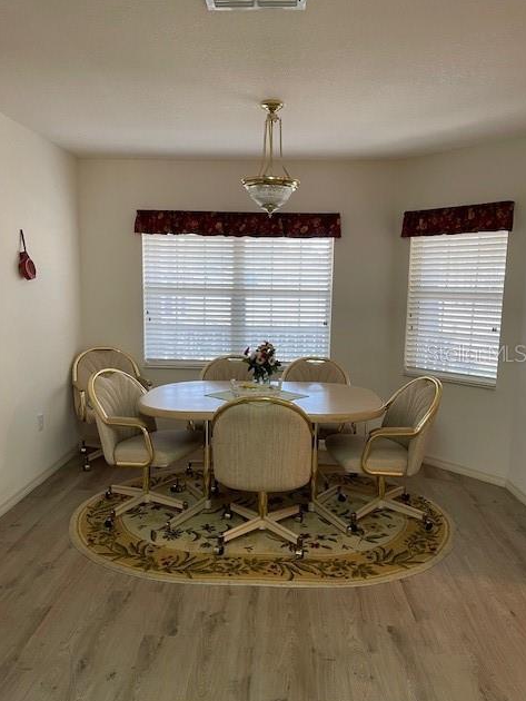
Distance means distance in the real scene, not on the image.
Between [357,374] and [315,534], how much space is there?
189cm

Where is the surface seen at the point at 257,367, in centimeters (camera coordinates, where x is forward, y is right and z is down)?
(335, -4, 11)

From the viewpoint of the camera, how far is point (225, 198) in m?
4.50

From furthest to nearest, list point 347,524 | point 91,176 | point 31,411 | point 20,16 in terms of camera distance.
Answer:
point 91,176 → point 31,411 → point 347,524 → point 20,16

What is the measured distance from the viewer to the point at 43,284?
3.88 meters

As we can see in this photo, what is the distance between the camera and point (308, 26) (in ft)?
6.69

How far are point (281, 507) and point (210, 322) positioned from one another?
1.92 meters

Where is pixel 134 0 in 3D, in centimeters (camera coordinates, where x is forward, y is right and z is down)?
(187, -47, -129)

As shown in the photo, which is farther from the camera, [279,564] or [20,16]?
[279,564]

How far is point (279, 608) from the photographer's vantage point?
2.37 meters

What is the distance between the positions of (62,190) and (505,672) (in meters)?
4.29

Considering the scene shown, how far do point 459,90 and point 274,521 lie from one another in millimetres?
2623

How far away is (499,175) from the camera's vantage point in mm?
3777

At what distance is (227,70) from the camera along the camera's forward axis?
2483 millimetres

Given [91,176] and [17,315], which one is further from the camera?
[91,176]

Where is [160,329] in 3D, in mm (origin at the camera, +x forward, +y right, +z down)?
(4692, -946, -190)

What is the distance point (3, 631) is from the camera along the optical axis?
2168 millimetres

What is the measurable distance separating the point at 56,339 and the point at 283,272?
6.62ft

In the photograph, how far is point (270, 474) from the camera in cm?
272

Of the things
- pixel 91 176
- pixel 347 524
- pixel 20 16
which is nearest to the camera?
pixel 20 16

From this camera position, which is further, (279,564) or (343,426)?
(343,426)

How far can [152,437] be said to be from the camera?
3379mm

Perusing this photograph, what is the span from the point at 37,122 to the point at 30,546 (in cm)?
273
